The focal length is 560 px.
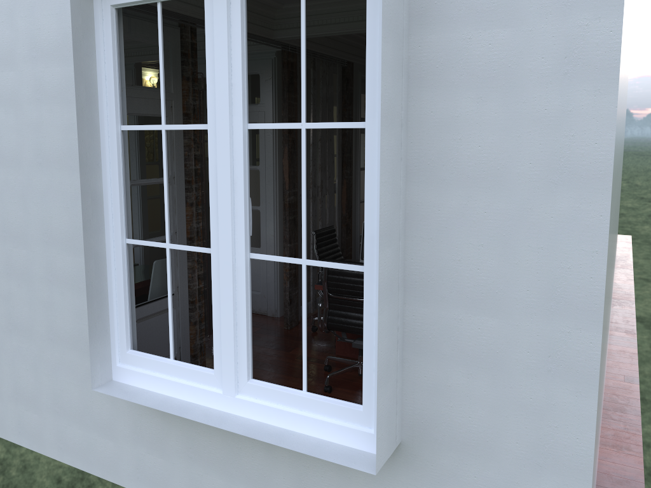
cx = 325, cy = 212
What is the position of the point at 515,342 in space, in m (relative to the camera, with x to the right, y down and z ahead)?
(0.68, 0.47, 2.02)

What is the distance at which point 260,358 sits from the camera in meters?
4.92

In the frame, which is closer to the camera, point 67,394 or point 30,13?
point 30,13

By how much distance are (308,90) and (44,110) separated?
5.78 meters

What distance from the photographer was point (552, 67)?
1860 millimetres

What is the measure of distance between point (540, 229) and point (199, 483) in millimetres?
2104

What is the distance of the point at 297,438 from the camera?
2305 mm

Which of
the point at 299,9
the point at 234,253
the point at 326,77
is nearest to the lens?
the point at 234,253

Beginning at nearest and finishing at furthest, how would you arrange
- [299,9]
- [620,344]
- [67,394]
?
[67,394] < [299,9] < [620,344]

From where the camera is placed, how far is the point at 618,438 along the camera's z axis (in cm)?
361

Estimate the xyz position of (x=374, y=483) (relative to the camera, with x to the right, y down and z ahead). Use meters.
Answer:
(0.20, 1.14, 2.36)

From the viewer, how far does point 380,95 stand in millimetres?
2010

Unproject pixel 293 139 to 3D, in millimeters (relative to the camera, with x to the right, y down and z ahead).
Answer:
(-313, -712, 5480)

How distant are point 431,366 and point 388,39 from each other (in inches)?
48.5

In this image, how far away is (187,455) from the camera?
286cm

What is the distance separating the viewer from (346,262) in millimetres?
4059

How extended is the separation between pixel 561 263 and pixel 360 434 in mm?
1008

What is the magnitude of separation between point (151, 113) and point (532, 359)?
3.05 meters

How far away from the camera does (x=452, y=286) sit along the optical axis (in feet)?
6.91

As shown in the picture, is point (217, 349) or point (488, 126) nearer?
point (488, 126)

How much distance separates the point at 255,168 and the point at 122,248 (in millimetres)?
3271

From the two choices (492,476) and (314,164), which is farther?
(314,164)

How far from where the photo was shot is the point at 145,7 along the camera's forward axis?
3814 millimetres
